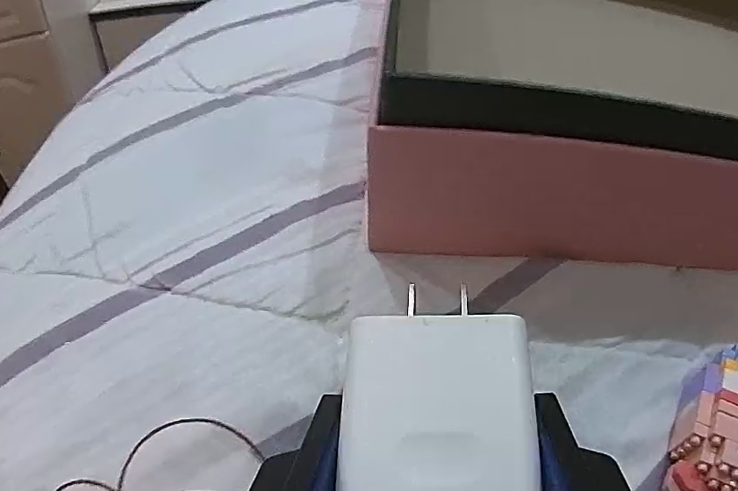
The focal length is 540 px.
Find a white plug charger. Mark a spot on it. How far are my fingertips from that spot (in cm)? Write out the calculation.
Where the fingertips would meet: pixel (431, 411), depth ~ 13.1 cm
White plug charger: pixel (438, 439), depth ~ 10.0 cm
Ahead = object depth - fingertip depth = 10.0 - 13.1 = -3.1 cm
Right of the fingertips ~ 0.1 cm
Down from the fingertips ~ -0.3 cm
Straight-line distance = sqrt(ahead**2 + right**2 + down**2) = sqrt((-3.1)**2 + 0.1**2 + (-0.3)**2) = 3.1 cm
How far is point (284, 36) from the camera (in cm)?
23.1
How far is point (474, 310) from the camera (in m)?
0.15
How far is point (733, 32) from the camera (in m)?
0.30
